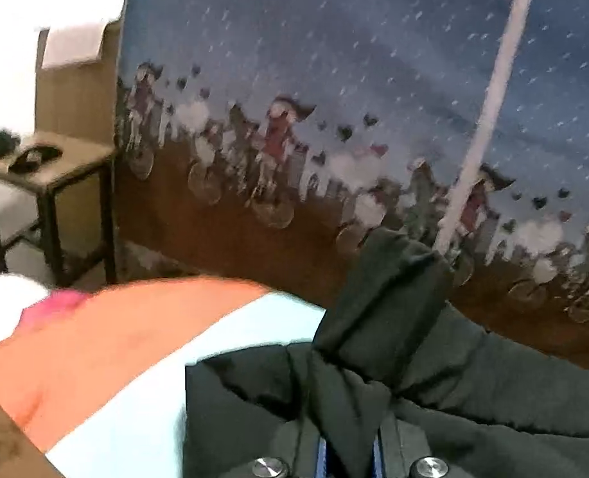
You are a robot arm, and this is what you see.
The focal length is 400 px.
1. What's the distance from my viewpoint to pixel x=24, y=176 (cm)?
68 centimeters
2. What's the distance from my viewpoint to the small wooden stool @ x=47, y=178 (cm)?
69 centimeters
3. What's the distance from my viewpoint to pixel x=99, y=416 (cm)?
22 centimeters
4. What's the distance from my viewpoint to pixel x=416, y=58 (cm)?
58 centimeters
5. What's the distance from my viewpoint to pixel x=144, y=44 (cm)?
71 centimeters
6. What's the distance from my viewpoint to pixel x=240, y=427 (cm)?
19 centimeters
